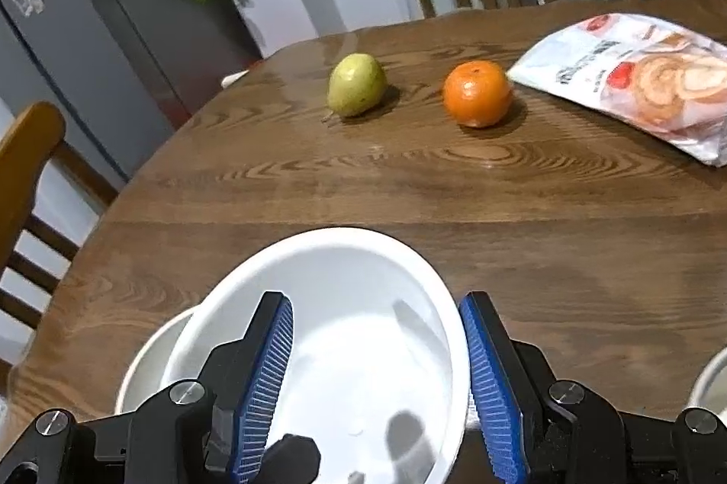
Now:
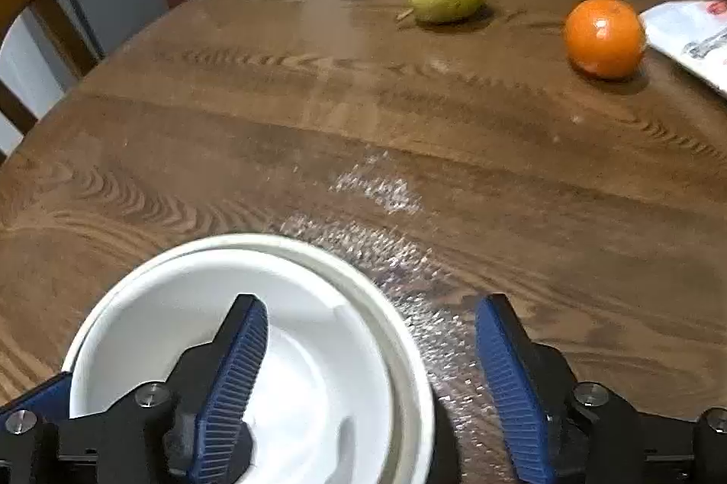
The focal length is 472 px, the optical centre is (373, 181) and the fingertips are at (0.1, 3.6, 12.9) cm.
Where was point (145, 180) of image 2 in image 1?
[164, 280]
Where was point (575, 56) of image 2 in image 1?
[454, 117]
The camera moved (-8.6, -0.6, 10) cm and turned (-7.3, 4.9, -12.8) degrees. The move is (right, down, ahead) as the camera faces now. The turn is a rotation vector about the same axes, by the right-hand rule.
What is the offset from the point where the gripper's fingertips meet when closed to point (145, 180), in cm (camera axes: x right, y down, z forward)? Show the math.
In image 1: (164, 280)
Lens distortion: too large to triangulate
Depth: about 28.6 cm
Right of the camera: about -15.1 cm
Down from the camera: about -0.1 cm
From the fingertips = (right, down, depth) - fingertips = (-15.1, -0.1, 28.6) - (0.1, 3.6, 12.9) = (-15.2, -3.7, 15.7) cm
Would the fingertips close on that exact spot? no
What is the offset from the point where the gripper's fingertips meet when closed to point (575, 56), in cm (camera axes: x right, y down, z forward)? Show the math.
In image 1: (454, 117)
Lens distortion: too large to triangulate
Depth: about 29.5 cm
Right of the camera: about 13.9 cm
Down from the camera: about -8.6 cm
From the fingertips = (right, down, depth) - fingertips = (13.9, -8.6, 29.5) - (0.1, 3.6, 12.9) = (13.8, -12.2, 16.6) cm
Would the fingertips close on that exact spot? no
